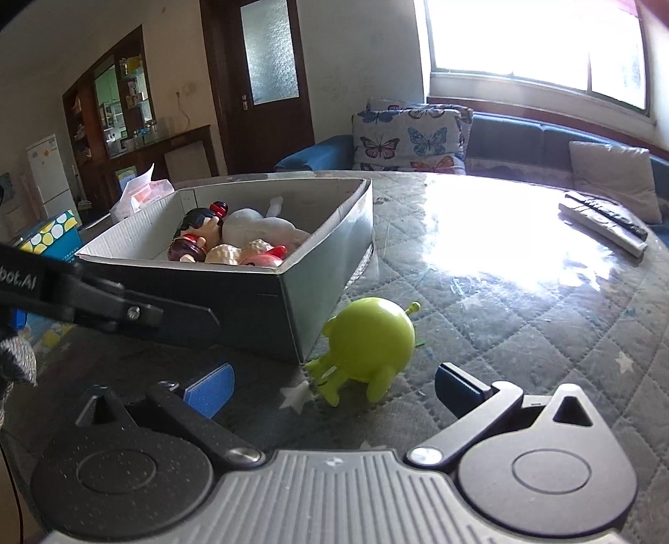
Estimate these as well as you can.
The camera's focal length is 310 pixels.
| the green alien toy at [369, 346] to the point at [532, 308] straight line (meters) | 0.157 |
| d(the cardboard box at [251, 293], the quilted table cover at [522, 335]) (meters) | 0.190 |
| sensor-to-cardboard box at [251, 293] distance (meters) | 0.173 |
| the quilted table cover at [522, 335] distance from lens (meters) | 0.197 |
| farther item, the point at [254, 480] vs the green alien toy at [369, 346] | green alien toy at [369, 346] |
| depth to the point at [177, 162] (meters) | 2.473 |
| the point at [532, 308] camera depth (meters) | 0.218 |
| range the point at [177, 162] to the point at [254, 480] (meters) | 3.077 |
